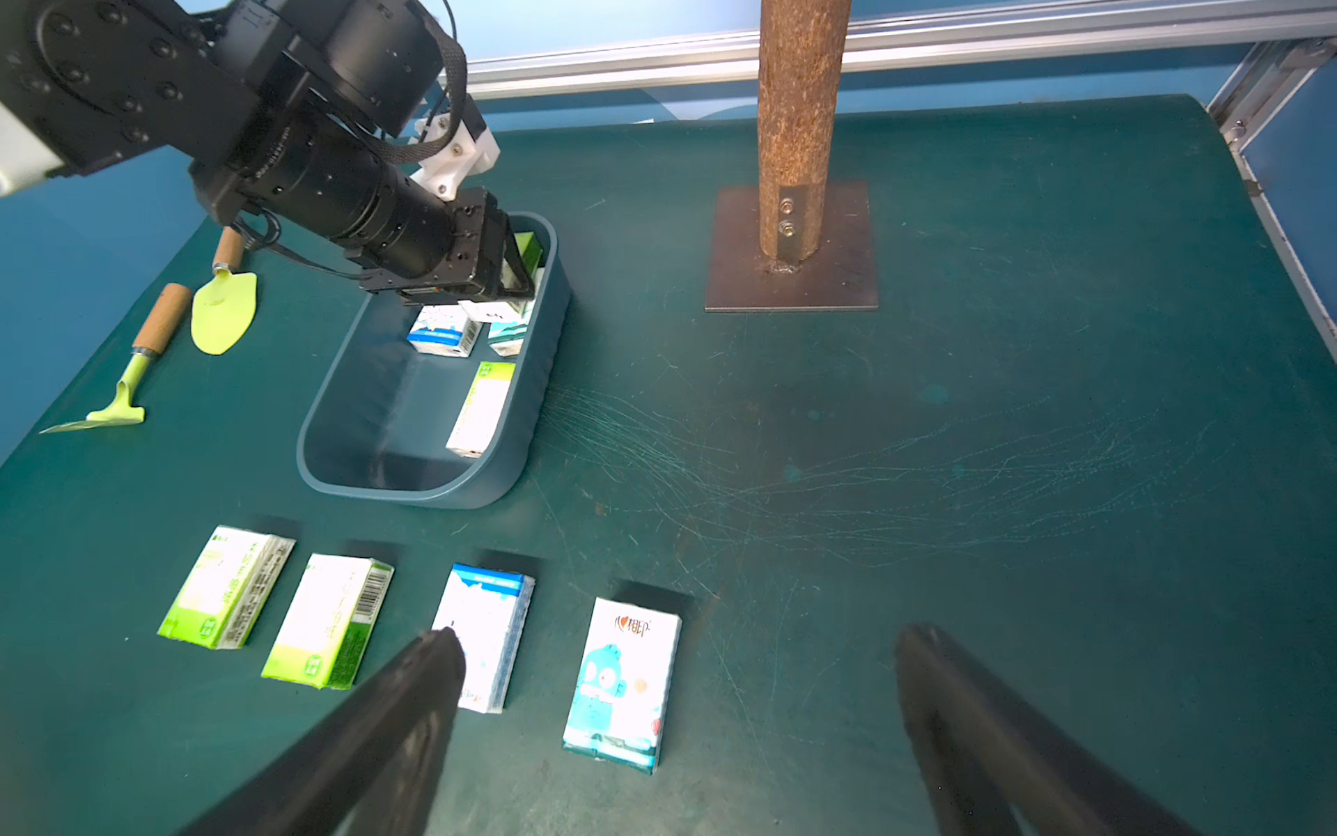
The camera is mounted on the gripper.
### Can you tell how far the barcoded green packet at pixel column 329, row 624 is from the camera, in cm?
Roughly 31.9 centimetres from the viewpoint.

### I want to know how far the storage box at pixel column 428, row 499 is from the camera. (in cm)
The camera is 30.5 centimetres from the storage box at pixel column 428, row 499.

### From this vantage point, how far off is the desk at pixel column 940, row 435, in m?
It's roughly 0.335 metres from the lens.

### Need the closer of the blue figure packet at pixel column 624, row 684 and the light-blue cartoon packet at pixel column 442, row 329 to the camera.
The blue figure packet, by the look of it.

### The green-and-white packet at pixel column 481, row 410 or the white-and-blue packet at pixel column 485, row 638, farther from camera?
The farther one is the green-and-white packet.

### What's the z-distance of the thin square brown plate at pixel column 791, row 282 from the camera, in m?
Maybe 0.417 metres.

